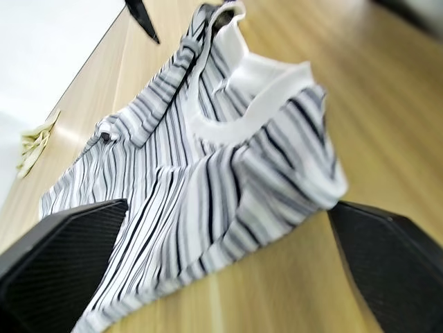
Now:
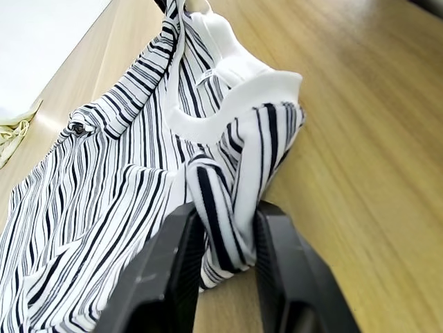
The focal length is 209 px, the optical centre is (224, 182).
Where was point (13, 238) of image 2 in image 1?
hidden
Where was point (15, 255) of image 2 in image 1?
hidden
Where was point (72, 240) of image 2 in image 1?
hidden
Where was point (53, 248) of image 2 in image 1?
hidden
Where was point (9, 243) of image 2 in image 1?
hidden
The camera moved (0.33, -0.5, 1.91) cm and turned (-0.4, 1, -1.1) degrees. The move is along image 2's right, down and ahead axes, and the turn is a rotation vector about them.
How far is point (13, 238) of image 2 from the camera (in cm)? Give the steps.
Match in image 1: hidden, so can't triangulate
Depth ≈ 25.8 cm
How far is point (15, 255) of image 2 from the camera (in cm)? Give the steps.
Match in image 1: hidden, so can't triangulate
Depth ≈ 23.3 cm
